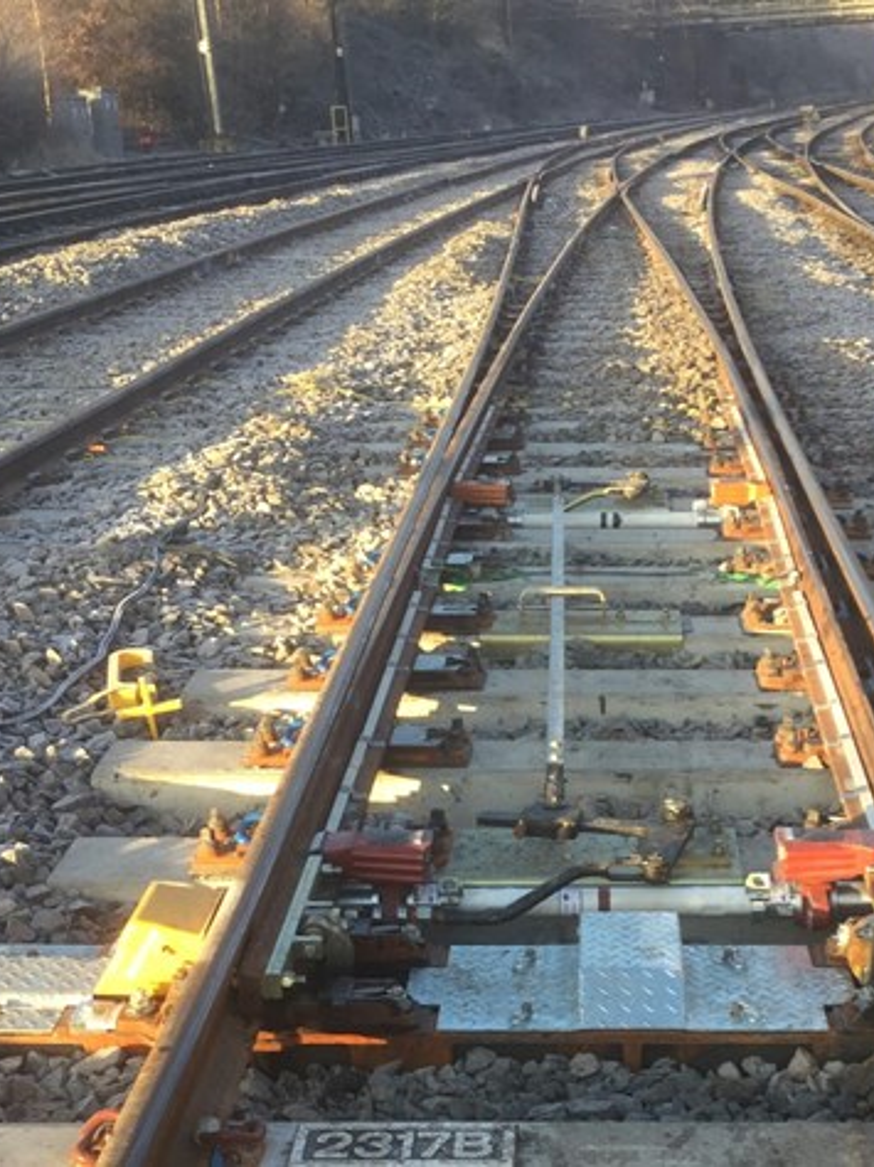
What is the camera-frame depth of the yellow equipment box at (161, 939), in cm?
266.0
